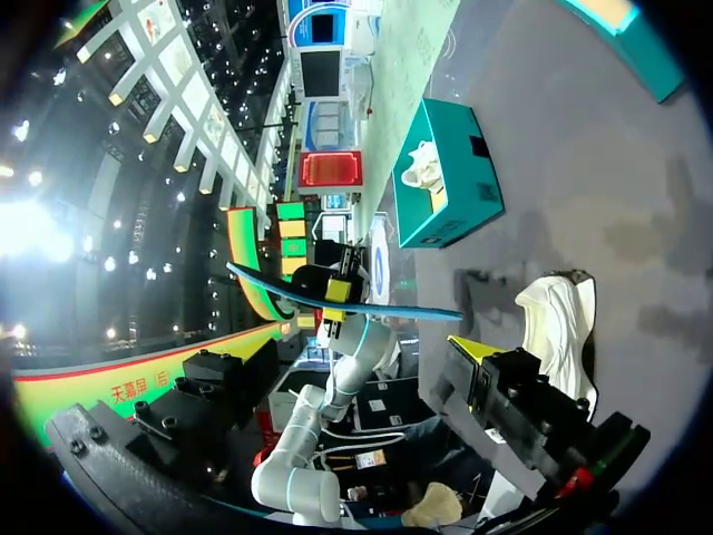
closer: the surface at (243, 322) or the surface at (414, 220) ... the surface at (414, 220)
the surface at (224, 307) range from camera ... 6.87 meters
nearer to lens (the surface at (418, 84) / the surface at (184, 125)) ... the surface at (418, 84)
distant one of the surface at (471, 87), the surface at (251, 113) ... the surface at (251, 113)
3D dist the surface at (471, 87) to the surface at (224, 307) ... 8.36 meters
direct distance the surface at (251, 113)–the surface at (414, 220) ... 9.55 meters
